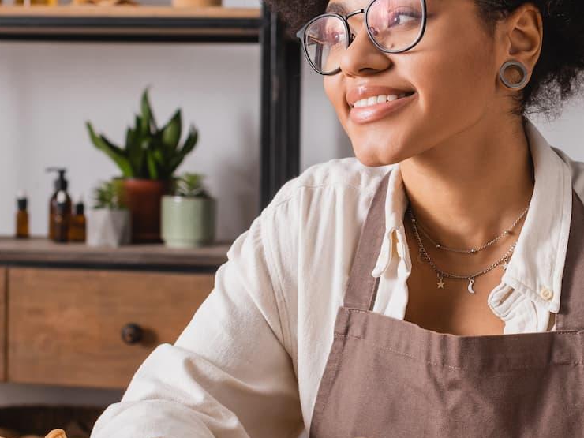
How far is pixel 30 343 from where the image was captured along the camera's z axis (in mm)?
2958

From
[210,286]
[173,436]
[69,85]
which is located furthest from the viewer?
[69,85]

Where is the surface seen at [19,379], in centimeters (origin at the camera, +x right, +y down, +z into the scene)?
(-63, 37, 296)

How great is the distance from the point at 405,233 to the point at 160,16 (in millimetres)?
1353

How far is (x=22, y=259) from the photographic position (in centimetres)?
297

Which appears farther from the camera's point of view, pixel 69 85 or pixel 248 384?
pixel 69 85

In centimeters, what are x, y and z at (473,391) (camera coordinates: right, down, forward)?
(21, 20, 151)

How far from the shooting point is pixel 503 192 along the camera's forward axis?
1.71 m

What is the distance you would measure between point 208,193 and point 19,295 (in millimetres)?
611

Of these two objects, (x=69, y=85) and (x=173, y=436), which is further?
(x=69, y=85)

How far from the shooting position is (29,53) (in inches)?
135

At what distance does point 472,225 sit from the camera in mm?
1718

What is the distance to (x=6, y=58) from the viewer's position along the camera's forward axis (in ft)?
11.3

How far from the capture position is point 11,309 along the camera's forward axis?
116 inches

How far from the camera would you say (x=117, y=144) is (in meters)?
3.43

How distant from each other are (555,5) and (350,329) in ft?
1.65

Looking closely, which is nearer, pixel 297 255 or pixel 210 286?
pixel 297 255

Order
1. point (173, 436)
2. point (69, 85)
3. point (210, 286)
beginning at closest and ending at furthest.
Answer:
point (173, 436)
point (210, 286)
point (69, 85)

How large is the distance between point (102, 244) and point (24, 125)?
21.2 inches

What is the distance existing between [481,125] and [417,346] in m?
0.31

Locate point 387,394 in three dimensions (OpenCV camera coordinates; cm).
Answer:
(12, 21, 157)

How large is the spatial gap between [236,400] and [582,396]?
436 mm

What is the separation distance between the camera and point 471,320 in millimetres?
1649
